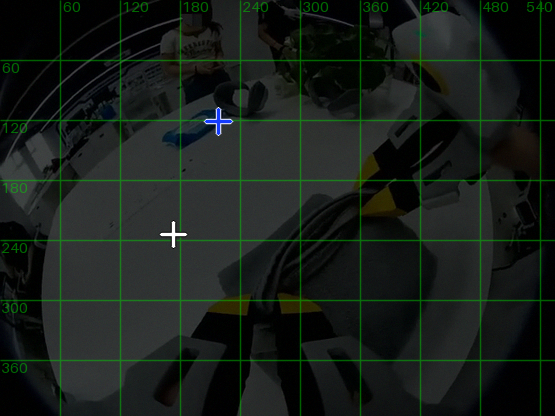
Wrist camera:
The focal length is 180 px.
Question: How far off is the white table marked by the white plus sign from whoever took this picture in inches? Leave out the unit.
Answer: 9.6

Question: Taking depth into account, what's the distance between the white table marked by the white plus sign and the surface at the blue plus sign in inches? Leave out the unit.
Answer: 14.7

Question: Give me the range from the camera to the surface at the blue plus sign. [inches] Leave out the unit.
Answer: 18.5

